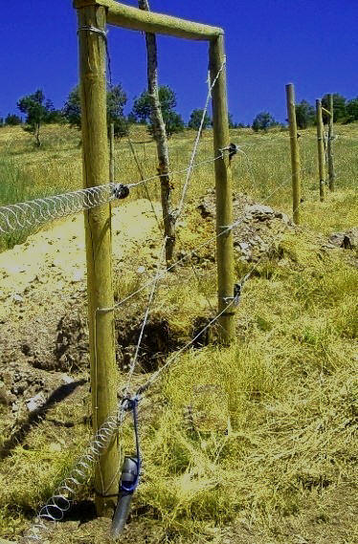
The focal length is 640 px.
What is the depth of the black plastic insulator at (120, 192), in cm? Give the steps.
Edge pixels: (112, 191), (129, 191)
True size ≈ 7.2 cm
Size in pixels = 129 - 112 = 17 px
Depth = focal length · true size / size in pixels = 640 · 7.2 / 17 = 271.1 cm
